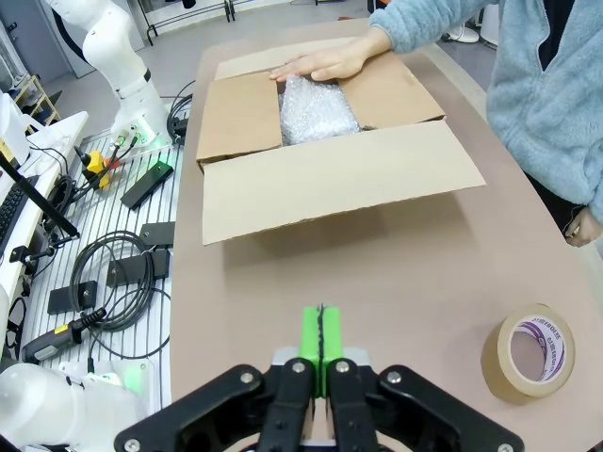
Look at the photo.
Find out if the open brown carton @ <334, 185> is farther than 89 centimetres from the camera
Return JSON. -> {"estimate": false}
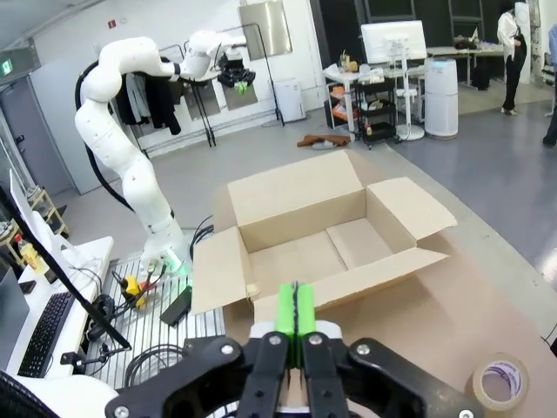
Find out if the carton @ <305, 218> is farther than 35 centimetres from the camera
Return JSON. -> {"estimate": true}
